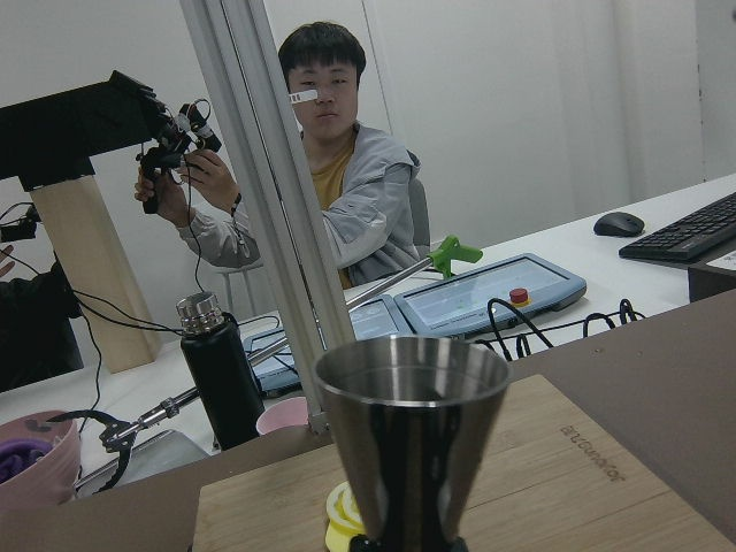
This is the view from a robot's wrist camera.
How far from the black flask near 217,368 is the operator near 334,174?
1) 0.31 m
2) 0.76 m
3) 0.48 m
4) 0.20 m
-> 2) 0.76 m
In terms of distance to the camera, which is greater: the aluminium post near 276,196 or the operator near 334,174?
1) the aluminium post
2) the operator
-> 2) the operator
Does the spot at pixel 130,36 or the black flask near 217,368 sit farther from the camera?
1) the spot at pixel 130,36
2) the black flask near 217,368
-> 1) the spot at pixel 130,36
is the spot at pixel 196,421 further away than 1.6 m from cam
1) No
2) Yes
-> 1) No
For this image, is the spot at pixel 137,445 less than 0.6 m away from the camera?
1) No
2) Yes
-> 1) No
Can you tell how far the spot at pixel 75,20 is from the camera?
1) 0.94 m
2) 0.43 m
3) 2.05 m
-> 3) 2.05 m
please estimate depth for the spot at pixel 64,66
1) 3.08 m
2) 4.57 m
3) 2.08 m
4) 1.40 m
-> 3) 2.08 m
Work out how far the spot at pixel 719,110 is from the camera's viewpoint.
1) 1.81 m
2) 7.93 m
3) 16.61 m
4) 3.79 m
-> 1) 1.81 m
